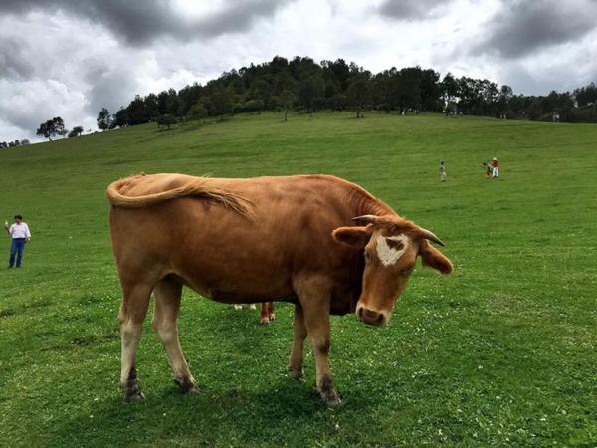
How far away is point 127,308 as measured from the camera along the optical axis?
803 centimetres

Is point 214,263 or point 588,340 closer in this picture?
point 214,263

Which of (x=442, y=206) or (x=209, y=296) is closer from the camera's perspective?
(x=209, y=296)

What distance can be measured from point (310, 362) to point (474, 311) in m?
4.64

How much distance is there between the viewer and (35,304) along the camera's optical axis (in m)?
15.2

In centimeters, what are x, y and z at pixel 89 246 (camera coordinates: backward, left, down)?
(-3014, 1244, 133)

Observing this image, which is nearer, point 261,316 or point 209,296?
point 209,296

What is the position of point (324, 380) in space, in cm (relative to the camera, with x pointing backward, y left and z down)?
(-753, -39, 232)

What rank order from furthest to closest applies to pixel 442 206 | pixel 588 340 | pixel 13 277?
1. pixel 442 206
2. pixel 13 277
3. pixel 588 340

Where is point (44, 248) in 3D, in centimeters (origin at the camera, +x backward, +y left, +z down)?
(-3122, 1564, 150)

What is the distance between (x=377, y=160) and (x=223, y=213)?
5379 centimetres

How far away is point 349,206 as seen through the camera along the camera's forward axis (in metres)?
7.86

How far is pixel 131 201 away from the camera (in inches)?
307

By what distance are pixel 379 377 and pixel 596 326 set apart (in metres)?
5.28

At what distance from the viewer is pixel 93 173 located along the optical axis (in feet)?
234

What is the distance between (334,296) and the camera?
7.69 m

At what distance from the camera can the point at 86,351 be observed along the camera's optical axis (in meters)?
10.6

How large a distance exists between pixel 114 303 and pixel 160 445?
315 inches

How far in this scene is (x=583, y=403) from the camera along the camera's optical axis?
726 cm

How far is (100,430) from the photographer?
729cm

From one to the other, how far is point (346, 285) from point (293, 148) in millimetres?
67405

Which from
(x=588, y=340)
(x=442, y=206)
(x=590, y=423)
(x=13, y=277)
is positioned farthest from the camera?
(x=442, y=206)

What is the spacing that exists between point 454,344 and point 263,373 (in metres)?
3.68
